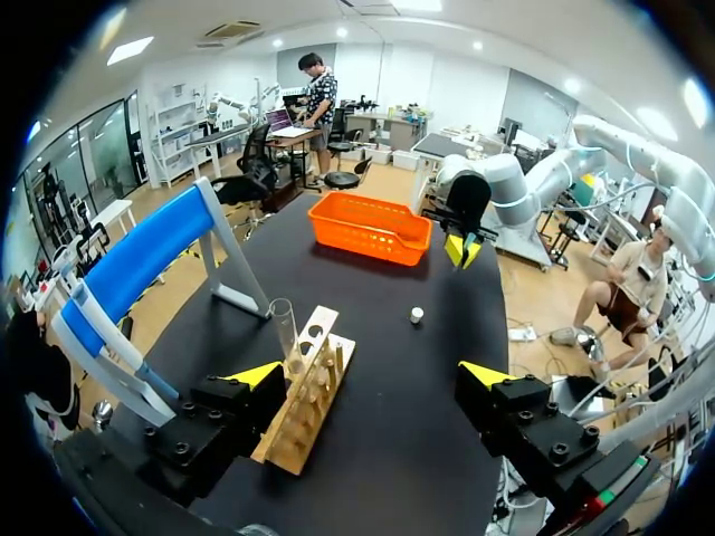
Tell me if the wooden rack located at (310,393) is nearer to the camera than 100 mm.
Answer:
no
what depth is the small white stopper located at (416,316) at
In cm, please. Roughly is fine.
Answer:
~44 cm
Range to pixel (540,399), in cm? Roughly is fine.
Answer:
~6 cm
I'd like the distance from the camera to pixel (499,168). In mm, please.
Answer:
~405 mm
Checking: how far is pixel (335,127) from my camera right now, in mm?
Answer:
~3540 mm
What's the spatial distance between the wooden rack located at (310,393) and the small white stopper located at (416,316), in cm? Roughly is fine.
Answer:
~24 cm
